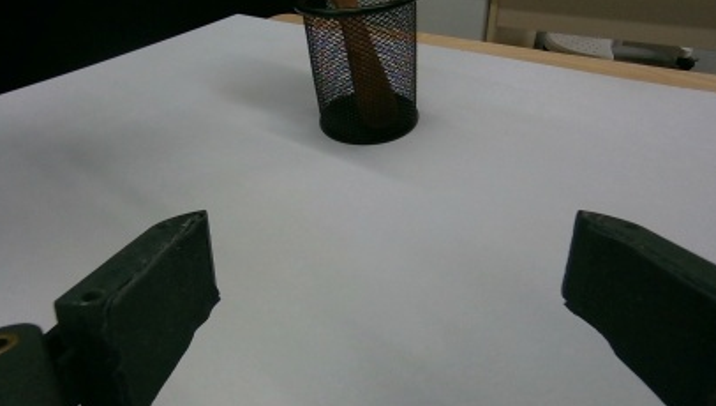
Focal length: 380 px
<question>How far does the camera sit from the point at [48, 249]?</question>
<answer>23.2 cm</answer>
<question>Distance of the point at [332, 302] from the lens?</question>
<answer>19.0 cm</answer>
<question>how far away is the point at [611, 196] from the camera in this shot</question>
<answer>23.5 cm</answer>
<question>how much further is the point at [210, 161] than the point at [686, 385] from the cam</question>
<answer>22.8 cm</answer>
